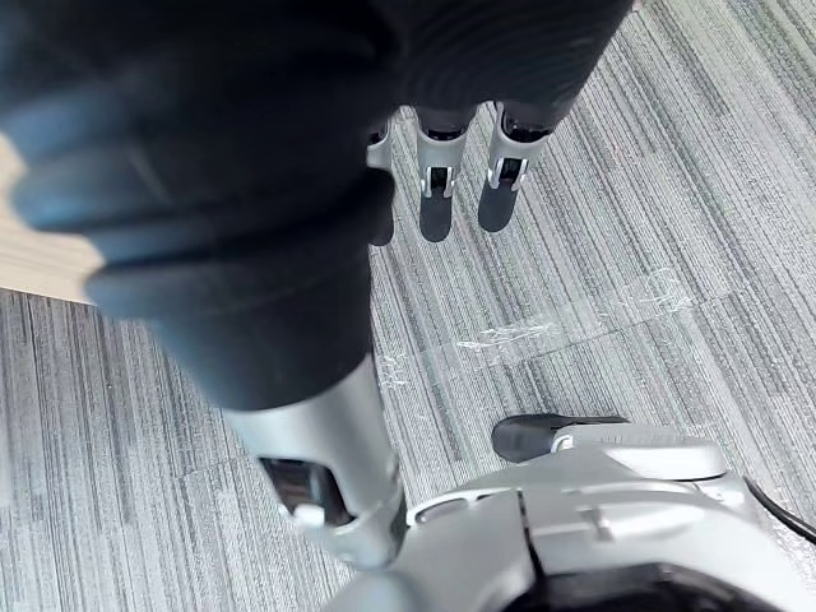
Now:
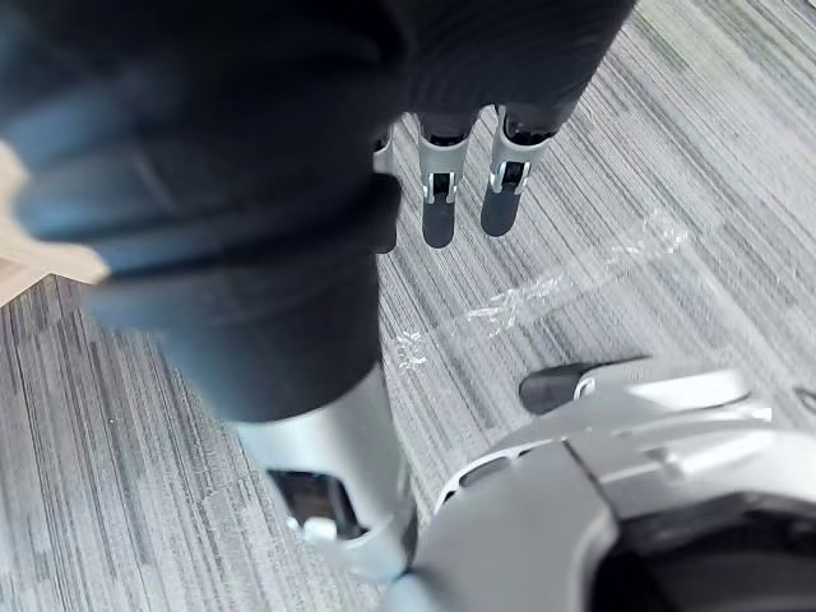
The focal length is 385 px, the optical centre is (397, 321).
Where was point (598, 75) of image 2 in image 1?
[630, 105]
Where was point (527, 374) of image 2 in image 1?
[503, 416]
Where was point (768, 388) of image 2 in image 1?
[739, 472]
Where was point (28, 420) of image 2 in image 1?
[35, 371]
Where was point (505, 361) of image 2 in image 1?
[484, 398]
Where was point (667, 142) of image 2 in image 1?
[689, 194]
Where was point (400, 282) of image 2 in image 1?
[394, 297]
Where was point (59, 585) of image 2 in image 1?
[50, 527]
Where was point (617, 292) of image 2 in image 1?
[606, 348]
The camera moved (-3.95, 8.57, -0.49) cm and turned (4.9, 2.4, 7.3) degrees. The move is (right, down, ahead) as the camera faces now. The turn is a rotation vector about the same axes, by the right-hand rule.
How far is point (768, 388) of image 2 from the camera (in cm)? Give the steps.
Match in image 1: (739, 472)
Lens distortion: small
With the camera's turn undone = (739, 472) rotated by (-4.9, -2.4, -7.3) degrees = (740, 461)
Parallax in y = 461 - 388 = 73 px
Pixels from centre = 461 - 321 = 140 px
Depth = (focal length * move down - pixels from centre * move ahead) / parallax = (385 * 8.57 - 140 * (-0.49)) / 73 = (3299.45 - (-68.6)) / 73 = 3368.05 / 73 = 46.1 cm
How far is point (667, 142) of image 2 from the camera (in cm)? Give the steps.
Match in image 1: (689, 194)
Lens distortion: small
With the camera's turn undone = (689, 194) rotated by (-4.9, -2.4, -7.3) degrees = (642, 200)
Parallax in y = 200 - 142 = 58 px
Pixels from centre = 200 - 321 = -121 px
Depth = (focal length * move down - pixels from centre * move ahead) / parallax = (385 * 8.57 - (-121) * (-0.49)) / 58 = (3299.45 - 59.29) / 58 = 3240.16 / 58 = 55.9 cm
